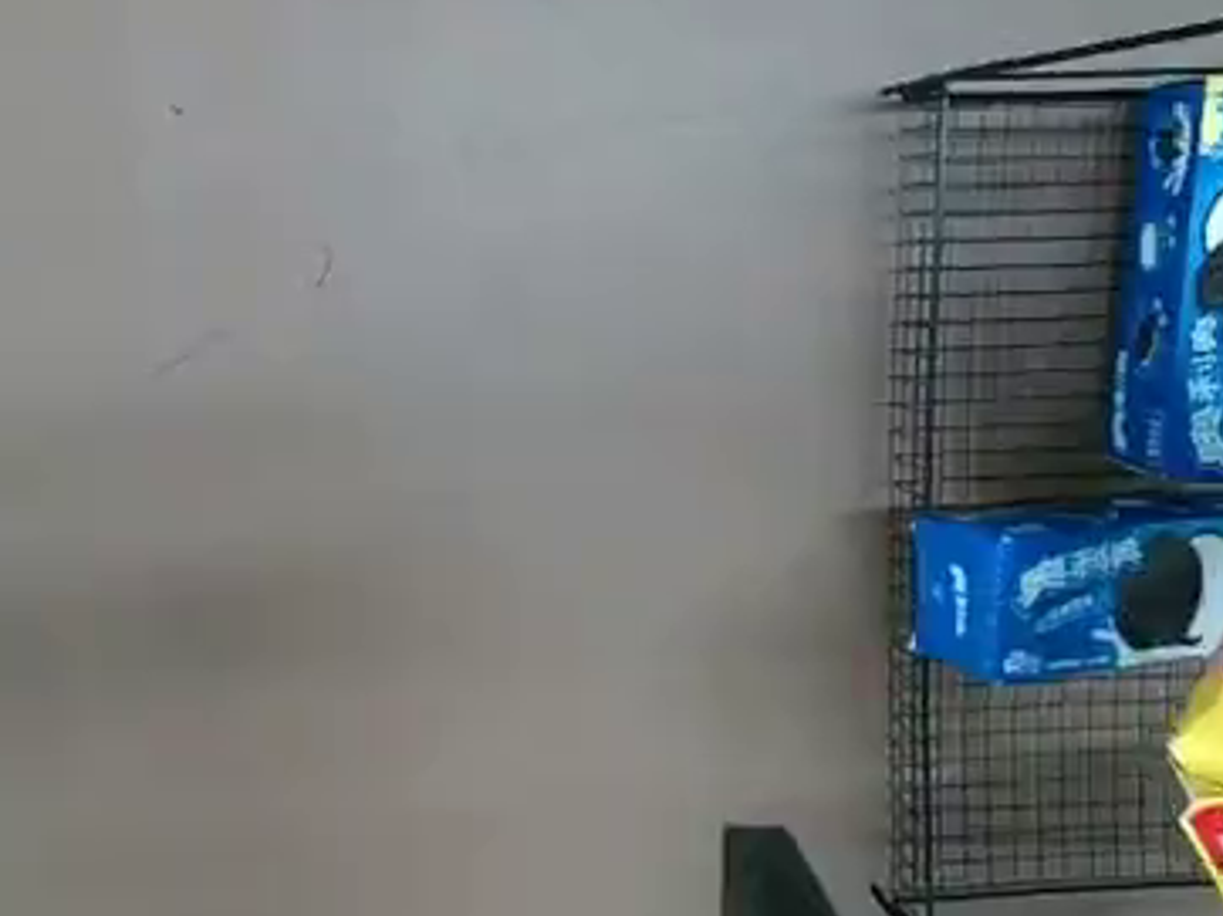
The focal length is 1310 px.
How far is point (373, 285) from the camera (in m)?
0.609
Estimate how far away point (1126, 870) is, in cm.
64.5
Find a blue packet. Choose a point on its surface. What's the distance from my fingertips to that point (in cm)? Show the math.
Where the fingertips would meet: pixel (351, 839), depth ≈ 15.6 cm
Blue packet: pixel (1032, 593), depth ≈ 51.7 cm
Ahead = object depth - fingertip depth = 51.7 - 15.6 = 36.1 cm
Right of the fingertips ≈ 25.0 cm
Down from the fingertips ≈ 3.0 cm
Straight-line distance = √(ahead² + right² + down²) = √(36.1² + 25.0² + 3.0²) = 44.0 cm
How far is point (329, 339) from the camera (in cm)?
61.2
